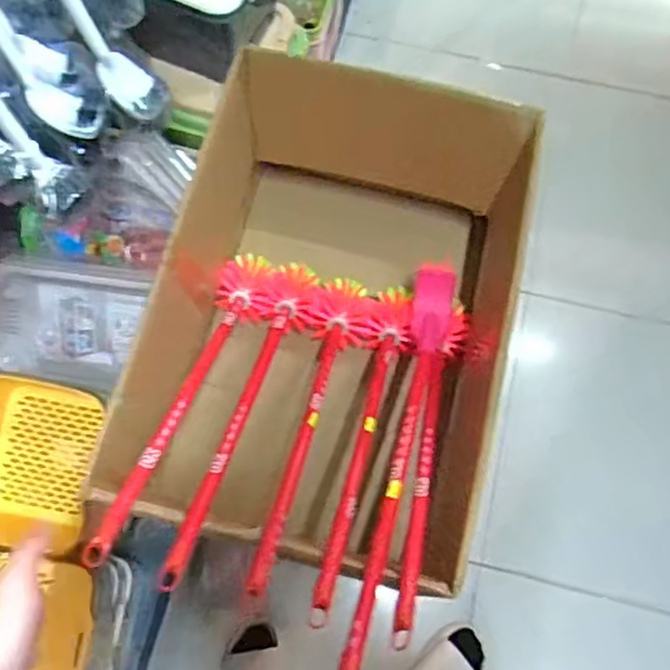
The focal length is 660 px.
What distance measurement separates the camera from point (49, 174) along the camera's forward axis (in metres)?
0.800

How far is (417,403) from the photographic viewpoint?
82.1cm

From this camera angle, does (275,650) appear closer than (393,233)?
No

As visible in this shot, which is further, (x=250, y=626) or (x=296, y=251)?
(x=250, y=626)

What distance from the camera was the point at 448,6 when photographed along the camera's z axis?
217.9 cm

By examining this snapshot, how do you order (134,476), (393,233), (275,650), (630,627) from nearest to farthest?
(134,476) → (393,233) → (275,650) → (630,627)

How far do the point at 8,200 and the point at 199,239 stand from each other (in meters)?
0.254

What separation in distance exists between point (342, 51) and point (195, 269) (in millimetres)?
1092

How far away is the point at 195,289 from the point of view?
2.948ft

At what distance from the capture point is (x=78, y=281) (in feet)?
3.681

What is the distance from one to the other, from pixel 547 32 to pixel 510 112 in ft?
4.731

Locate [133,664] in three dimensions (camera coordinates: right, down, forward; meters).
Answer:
(-0.350, 0.572, 1.149)

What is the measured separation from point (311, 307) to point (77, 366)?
0.481 metres

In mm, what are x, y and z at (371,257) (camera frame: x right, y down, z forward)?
(58, -124, 1063)

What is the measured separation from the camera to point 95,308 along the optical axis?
3.740 feet

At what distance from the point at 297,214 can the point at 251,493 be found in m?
0.454

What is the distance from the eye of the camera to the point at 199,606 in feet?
4.505

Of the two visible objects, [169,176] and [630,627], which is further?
[630,627]

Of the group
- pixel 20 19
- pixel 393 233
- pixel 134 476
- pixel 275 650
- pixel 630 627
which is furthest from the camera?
pixel 630 627

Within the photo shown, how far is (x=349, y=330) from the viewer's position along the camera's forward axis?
96.3 centimetres

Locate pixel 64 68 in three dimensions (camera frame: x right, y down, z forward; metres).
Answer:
(-0.358, -0.352, 0.876)

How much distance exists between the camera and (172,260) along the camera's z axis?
0.759 m

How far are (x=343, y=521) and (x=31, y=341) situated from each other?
2.382ft
